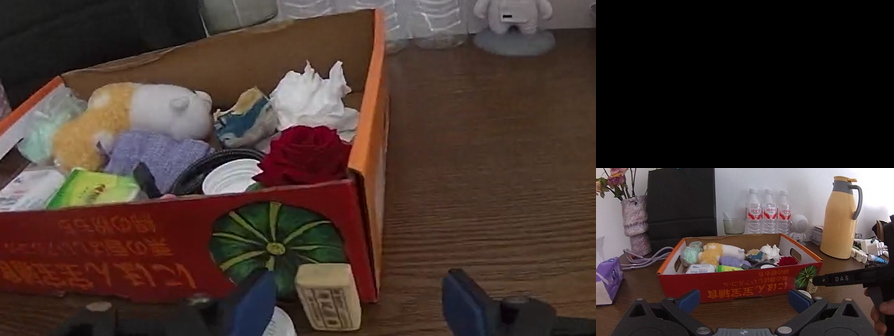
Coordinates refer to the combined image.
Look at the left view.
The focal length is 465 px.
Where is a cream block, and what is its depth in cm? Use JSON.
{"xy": [328, 299], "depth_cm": 18.1}
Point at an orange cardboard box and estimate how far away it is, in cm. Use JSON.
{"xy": [158, 262], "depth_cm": 19.7}
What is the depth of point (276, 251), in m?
0.185
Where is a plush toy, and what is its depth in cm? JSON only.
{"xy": [140, 111], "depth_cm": 33.7}
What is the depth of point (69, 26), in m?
0.402
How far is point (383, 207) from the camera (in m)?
0.258
